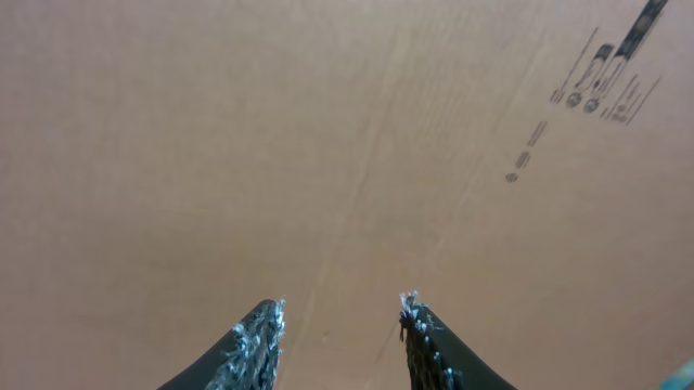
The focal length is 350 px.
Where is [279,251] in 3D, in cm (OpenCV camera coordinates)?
(-8.0, 6.6, 41.2)

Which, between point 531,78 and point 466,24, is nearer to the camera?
point 466,24

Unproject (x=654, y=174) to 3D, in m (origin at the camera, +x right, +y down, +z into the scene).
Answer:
(0.387, -0.026, 0.440)

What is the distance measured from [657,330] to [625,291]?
173mm

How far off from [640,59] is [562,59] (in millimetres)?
88

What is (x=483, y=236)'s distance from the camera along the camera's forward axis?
0.45 meters

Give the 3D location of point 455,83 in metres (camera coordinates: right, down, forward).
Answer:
(0.105, -0.109, 0.341)

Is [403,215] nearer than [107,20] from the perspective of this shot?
No

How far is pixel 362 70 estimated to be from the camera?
0.32 metres

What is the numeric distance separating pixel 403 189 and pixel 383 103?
103 millimetres

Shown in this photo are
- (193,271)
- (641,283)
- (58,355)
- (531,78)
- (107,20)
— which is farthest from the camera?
(641,283)

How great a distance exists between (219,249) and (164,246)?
0.189 ft

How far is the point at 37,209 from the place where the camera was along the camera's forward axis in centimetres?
33.9

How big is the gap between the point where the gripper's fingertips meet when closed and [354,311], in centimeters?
41.2

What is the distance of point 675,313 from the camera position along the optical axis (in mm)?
618

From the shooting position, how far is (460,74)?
33.8cm

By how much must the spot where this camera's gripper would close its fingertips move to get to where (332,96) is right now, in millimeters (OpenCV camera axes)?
(-14, -126, 233)

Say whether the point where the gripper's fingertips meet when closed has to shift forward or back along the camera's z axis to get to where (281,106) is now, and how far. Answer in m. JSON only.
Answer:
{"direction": "forward", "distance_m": 0.230}

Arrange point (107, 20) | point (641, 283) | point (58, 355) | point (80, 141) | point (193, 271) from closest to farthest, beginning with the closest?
point (107, 20) < point (80, 141) < point (193, 271) < point (58, 355) < point (641, 283)

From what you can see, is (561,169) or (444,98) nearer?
(444,98)

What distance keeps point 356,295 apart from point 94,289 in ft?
1.01

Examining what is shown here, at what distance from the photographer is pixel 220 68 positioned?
30.1 centimetres

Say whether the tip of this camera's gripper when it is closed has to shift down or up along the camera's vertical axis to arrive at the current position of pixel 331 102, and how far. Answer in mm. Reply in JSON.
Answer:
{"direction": "up", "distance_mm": 121}

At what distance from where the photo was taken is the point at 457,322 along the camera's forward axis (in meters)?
0.54

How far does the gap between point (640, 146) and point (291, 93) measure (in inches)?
16.17

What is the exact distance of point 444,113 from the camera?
0.36 m

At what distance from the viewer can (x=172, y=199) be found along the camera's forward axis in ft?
1.17
